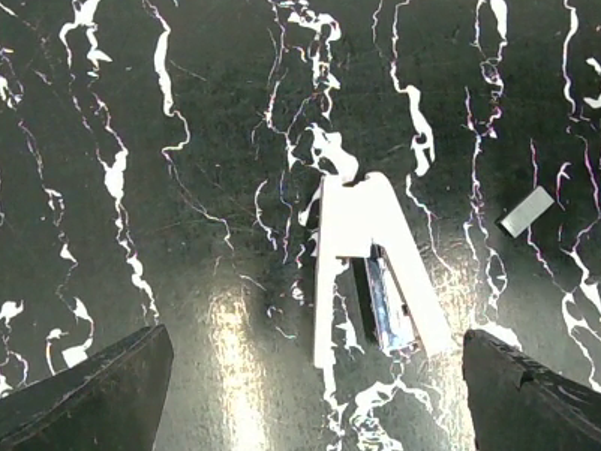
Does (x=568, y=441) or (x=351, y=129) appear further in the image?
(x=351, y=129)

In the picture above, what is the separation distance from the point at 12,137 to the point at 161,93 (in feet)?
0.293

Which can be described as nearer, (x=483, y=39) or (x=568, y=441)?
(x=568, y=441)

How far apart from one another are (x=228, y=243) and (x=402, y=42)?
0.155 metres

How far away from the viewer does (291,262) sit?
0.340 metres

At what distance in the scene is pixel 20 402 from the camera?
0.306 feet

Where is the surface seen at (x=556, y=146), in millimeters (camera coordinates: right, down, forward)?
(151, -47, 342)

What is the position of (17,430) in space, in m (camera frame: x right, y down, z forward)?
(-0.040, 0.029, 0.081)

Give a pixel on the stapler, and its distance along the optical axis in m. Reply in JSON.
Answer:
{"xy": [391, 312], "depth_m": 0.314}

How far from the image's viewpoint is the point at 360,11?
0.348m

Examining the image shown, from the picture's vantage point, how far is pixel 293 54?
347 mm

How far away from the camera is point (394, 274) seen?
0.310 meters

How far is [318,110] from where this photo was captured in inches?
13.57

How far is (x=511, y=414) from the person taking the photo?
109mm

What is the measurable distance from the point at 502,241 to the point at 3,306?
0.293 meters

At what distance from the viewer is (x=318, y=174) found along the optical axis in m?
0.343

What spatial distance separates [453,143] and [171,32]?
0.176 m
